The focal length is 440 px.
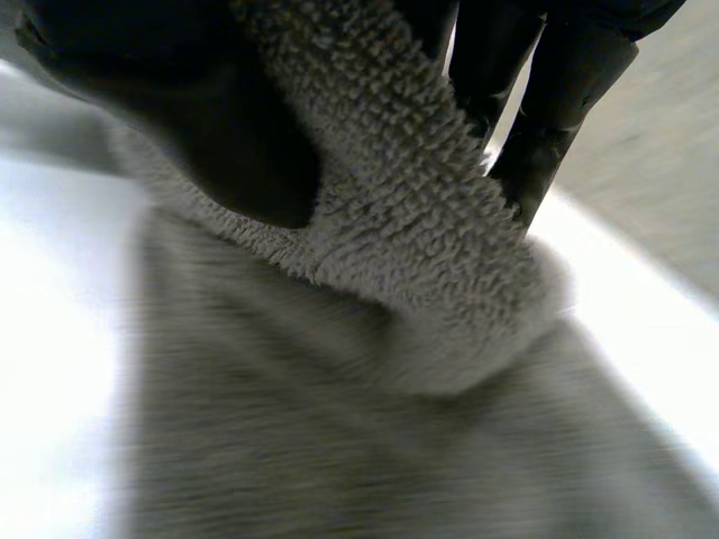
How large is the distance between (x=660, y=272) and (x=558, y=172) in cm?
18.4

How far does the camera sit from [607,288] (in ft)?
1.401

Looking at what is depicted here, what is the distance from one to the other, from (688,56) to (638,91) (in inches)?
2.14

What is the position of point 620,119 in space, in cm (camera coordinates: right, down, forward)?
(32.8, -18.1, 54.3)

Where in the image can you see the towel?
(416, 212)

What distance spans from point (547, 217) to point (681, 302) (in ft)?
0.553

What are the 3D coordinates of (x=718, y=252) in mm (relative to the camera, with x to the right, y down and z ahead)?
(383, -15, 463)

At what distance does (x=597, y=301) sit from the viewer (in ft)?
1.284

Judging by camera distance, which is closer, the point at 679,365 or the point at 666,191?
the point at 679,365

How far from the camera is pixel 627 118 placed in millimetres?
537

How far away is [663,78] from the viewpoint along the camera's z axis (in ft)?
1.660

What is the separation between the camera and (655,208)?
20.11 inches

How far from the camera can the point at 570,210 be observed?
0.593 metres

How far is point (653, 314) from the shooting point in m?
0.421

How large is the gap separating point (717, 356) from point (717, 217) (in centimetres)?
15.7

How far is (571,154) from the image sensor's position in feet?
1.951

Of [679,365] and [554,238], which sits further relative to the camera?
[554,238]
